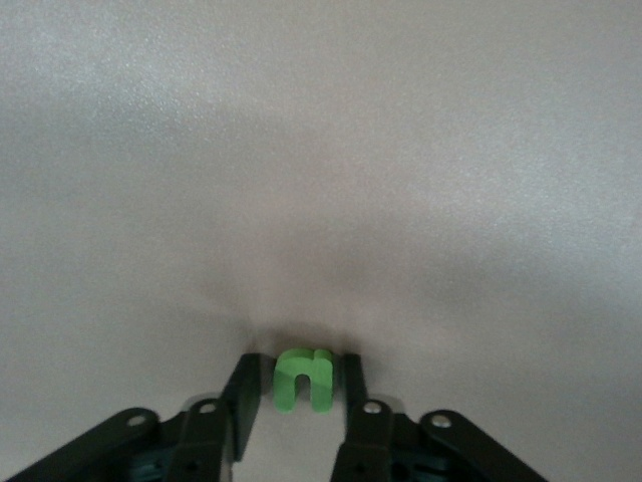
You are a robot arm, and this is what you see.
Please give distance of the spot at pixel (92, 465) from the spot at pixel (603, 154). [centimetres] 18.2 cm.
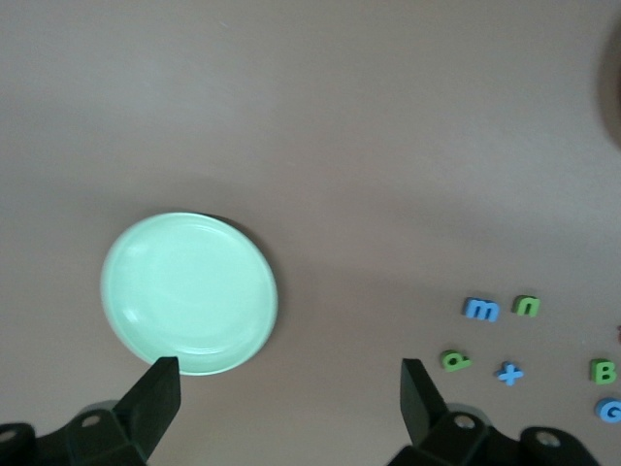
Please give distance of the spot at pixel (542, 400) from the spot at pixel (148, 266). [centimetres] 52.8 cm.
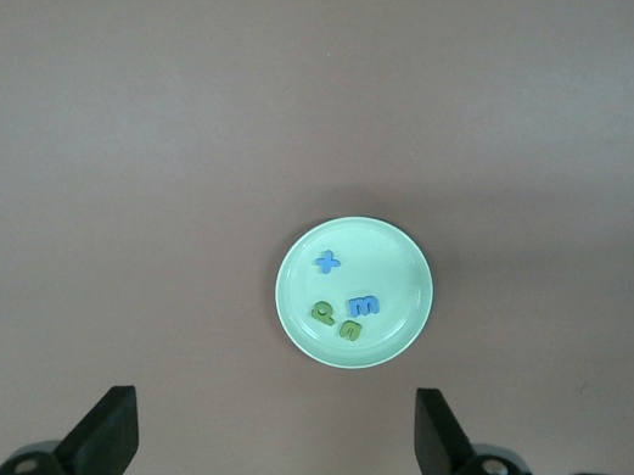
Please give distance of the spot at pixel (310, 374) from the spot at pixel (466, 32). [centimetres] 48.4 cm.
